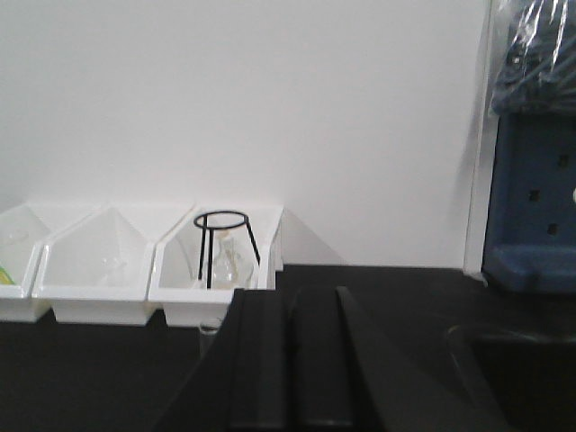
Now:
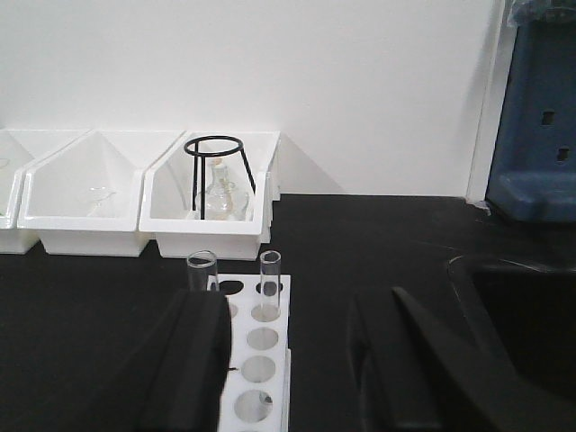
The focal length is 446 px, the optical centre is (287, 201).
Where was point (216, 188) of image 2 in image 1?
[222, 259]
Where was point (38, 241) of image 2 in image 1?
[49, 310]
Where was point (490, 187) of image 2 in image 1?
[485, 259]
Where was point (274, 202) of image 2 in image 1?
[277, 273]
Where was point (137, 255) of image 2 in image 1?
[144, 324]
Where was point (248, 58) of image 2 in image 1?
[255, 140]
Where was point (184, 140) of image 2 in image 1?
[193, 215]
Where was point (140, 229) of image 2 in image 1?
[149, 298]
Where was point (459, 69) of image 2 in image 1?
[448, 150]
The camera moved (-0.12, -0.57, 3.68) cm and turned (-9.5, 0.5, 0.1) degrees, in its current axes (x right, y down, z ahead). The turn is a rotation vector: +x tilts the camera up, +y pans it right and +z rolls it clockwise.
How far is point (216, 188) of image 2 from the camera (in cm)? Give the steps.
Same point in image 1: (222, 259)
Lens distortion: small
With the camera's turn undone = (222, 259) rotated by (9.5, -0.5, -0.1) degrees = (219, 185)
Disparity in x = 219 − 216 = 3 px, too small to triangulate
Depth by eye ≈ 62.5 cm
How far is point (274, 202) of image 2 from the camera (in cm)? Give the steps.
Same point in image 1: (277, 273)
Lens distortion: small
With the camera's turn undone = (277, 273) rotated by (9.5, -0.5, -0.1) degrees = (273, 198)
Disparity in y = 198 − 202 = -4 px, too small to triangulate
Depth by eye ≈ 73.7 cm
